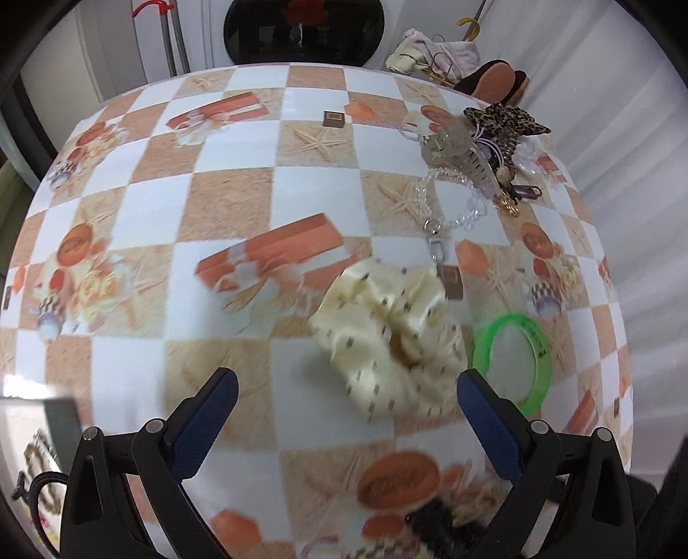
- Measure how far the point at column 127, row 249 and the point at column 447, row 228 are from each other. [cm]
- 24.1 cm.
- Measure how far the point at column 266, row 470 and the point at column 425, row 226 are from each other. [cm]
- 19.3 cm.
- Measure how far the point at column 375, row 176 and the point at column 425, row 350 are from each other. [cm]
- 14.0 cm.
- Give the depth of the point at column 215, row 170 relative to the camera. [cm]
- 17.0 cm.
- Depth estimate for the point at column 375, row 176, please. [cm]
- 19.4 cm.
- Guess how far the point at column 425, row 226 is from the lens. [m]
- 0.187 m.
